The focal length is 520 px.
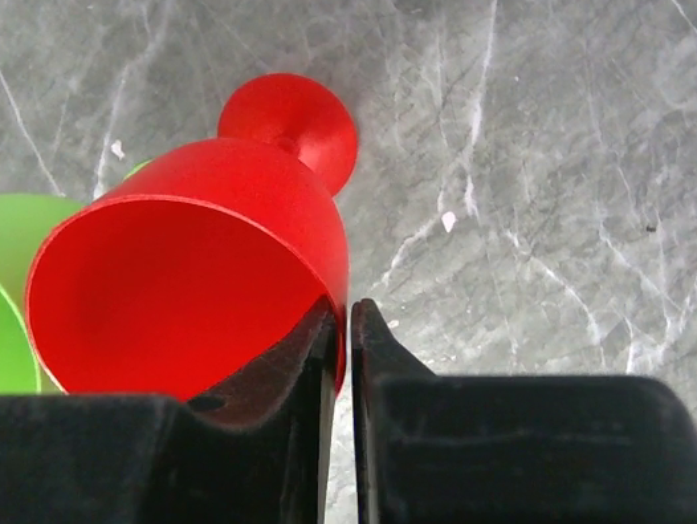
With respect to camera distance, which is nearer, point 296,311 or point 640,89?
point 296,311

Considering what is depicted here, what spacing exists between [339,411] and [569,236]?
0.17m

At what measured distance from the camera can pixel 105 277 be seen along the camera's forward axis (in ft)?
0.53

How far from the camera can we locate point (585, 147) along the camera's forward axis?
262 mm

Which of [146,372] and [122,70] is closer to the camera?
[146,372]

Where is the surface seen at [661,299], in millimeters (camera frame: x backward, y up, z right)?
(-280, -21, 173)

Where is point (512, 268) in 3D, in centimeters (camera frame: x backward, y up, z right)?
(-28.8, -0.4, 9.1)

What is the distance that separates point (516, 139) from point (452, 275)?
8.2 cm

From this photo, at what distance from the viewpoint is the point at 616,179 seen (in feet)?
0.87

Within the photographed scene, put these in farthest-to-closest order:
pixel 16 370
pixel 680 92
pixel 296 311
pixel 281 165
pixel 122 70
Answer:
pixel 122 70, pixel 680 92, pixel 16 370, pixel 296 311, pixel 281 165

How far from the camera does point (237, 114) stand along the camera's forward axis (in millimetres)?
275

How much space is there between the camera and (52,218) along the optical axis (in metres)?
0.18

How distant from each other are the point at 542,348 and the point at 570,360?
18 mm

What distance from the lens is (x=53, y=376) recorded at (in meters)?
0.14

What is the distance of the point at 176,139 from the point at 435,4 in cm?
15.8

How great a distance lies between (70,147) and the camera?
0.31m

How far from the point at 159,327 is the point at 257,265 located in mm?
39

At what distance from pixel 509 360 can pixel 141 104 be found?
258 millimetres

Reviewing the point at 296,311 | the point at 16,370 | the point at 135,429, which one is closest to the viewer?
the point at 135,429

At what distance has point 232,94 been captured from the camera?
0.920 ft

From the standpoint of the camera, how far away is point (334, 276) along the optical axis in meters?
0.14

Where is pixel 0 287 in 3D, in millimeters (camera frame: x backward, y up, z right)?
(-145, -7, -95)

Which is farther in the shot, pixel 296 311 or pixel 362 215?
pixel 362 215
